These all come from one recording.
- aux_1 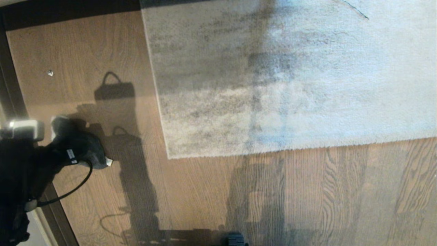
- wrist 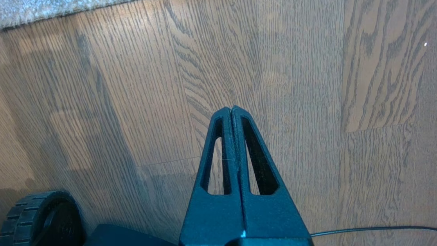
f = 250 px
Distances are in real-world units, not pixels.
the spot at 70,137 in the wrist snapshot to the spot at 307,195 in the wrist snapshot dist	45.5 centimeters
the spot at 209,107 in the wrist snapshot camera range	42.1 centimeters
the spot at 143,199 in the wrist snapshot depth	49.7 centimeters
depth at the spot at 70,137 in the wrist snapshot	44.0 centimeters
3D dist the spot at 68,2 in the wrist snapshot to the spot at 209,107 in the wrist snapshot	25.1 centimeters
